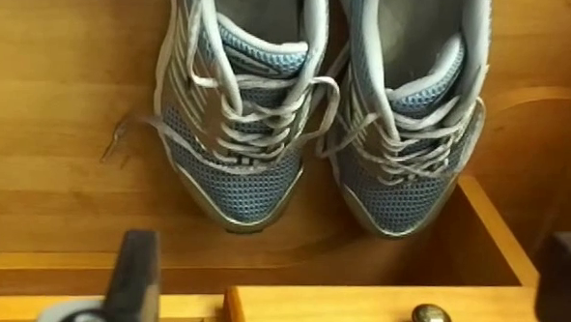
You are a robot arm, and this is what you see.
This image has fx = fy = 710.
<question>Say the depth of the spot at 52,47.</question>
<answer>46.2cm</answer>
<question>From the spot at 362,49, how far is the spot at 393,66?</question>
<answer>4.5cm</answer>
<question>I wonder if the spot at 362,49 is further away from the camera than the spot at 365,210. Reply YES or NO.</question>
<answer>NO</answer>
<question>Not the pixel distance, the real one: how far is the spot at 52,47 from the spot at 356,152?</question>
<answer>21.6cm</answer>
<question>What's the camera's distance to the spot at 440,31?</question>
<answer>43.8cm</answer>
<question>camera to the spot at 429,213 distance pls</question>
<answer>53.6cm</answer>
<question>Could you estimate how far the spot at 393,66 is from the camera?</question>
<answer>44.8cm</answer>
